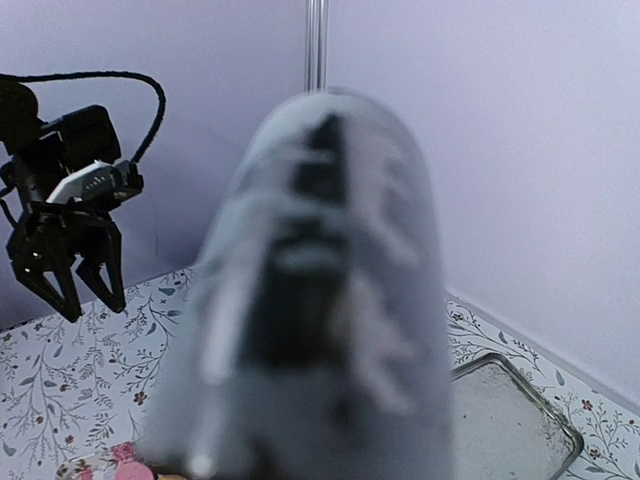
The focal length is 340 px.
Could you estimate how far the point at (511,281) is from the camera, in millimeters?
447
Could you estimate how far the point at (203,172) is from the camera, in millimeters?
599
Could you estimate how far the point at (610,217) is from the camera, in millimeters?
310
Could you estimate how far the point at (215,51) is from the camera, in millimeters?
513
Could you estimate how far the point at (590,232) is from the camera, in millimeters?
336
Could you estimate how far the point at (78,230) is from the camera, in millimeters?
256
